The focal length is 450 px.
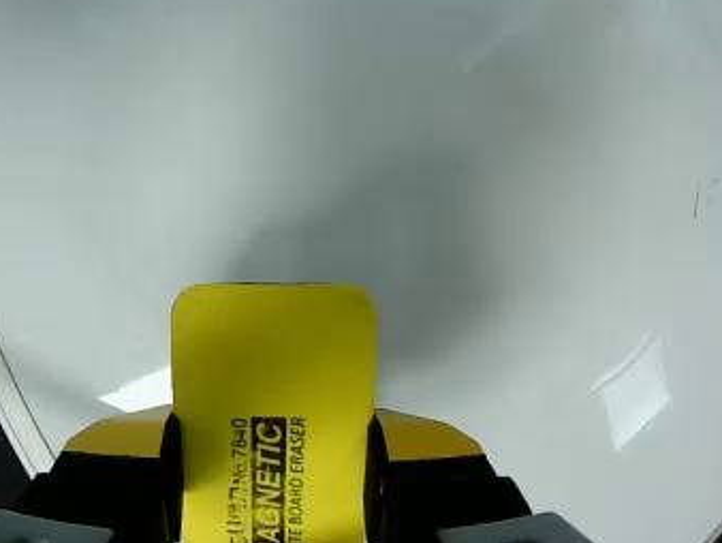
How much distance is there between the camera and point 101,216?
0.471 feet

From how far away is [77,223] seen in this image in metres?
0.142

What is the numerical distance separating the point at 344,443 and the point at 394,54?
14.2 cm

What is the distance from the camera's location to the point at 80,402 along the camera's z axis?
0.469 feet

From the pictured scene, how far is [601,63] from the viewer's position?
0.612 feet

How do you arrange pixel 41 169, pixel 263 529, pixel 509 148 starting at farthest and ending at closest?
pixel 509 148 → pixel 41 169 → pixel 263 529

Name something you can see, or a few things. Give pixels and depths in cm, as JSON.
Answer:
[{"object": "yellow eraser", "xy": [274, 362], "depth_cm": 9.8}]

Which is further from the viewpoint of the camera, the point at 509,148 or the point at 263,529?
the point at 509,148

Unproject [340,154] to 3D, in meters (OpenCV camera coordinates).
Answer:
(-0.007, -0.042, 0.161)

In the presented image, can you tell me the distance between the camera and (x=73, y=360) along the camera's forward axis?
0.142 meters

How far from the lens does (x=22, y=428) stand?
137 millimetres

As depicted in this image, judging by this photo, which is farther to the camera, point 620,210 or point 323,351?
point 620,210

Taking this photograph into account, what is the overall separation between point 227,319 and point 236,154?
7.8 centimetres

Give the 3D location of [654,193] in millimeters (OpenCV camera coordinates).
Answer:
(153, -33, 193)

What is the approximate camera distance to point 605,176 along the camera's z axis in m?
0.186

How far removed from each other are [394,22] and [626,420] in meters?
0.217

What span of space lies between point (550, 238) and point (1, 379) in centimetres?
23.4

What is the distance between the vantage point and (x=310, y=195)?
0.159 meters
